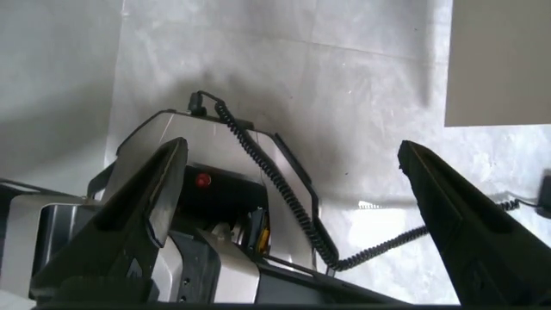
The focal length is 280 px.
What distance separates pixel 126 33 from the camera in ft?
2.73

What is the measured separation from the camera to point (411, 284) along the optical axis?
2.424 feet

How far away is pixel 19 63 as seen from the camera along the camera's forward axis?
1.940 ft

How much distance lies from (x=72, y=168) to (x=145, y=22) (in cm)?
46.5

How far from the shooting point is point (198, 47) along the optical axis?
2.619 feet

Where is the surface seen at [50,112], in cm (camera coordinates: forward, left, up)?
(67.5, 54.5, 10.0)

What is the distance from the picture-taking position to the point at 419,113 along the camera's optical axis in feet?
2.33

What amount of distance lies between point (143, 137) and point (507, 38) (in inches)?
24.63

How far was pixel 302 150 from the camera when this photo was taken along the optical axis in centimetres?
76.2

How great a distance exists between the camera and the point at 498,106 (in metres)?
0.41

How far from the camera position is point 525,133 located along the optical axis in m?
0.65

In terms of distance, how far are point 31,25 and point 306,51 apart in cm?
62.1

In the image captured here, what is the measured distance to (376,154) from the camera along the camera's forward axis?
0.74 metres

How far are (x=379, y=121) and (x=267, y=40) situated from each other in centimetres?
37.0

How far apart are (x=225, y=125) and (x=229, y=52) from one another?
33.7 cm

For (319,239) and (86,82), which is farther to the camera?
(86,82)

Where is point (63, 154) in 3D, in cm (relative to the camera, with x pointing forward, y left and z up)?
(73.7, 56.0, -0.3)

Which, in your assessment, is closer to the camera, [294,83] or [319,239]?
[319,239]

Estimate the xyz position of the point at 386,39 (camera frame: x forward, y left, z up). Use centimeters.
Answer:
(70.6, -28.1, 28.8)

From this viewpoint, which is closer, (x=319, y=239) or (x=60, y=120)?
(x=319, y=239)

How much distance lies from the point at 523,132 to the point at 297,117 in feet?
1.75
